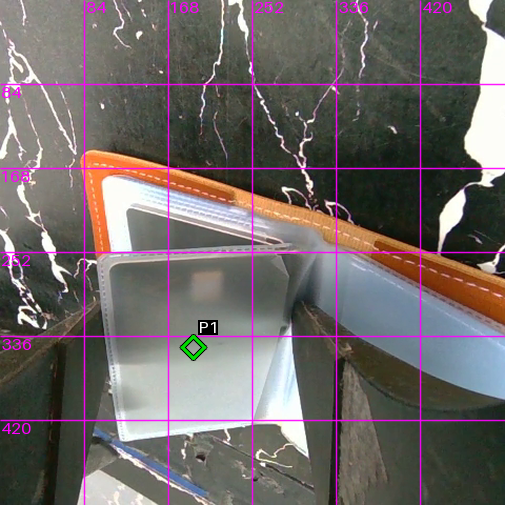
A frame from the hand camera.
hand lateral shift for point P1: 0.2 cm to the left
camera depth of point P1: 14.3 cm
